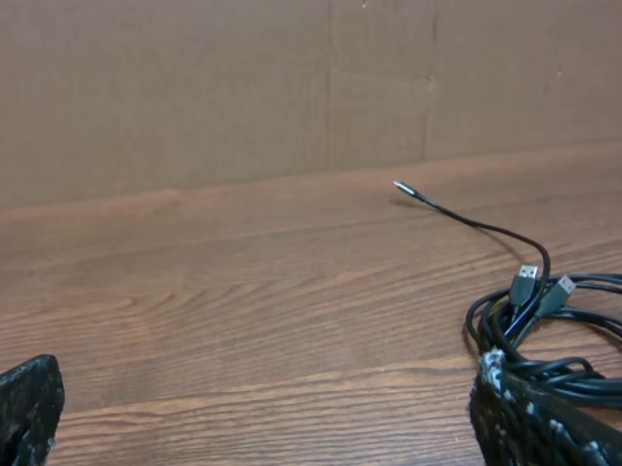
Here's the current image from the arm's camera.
Query: Tell me the distance from the viewpoint to the point at (491, 313). [m] Answer in a sentence.
Result: The z-distance from the camera to the point at (491, 313) is 0.357 metres.
Query: Verify: the point at (52, 291) has smaller depth from the camera than the plain brown wall at (115, 89).
Result: yes
Query: Okay, the point at (509, 420) versus the point at (535, 329): which one's closer to the camera? Answer in a sentence.
Result: Out of the point at (509, 420) and the point at (535, 329), closest to the camera is the point at (509, 420).
Query: At what distance from the camera does the point at (12, 365) appear (m)? Answer in a sentence.
Result: From the lens, the point at (12, 365) is about 0.315 metres away.
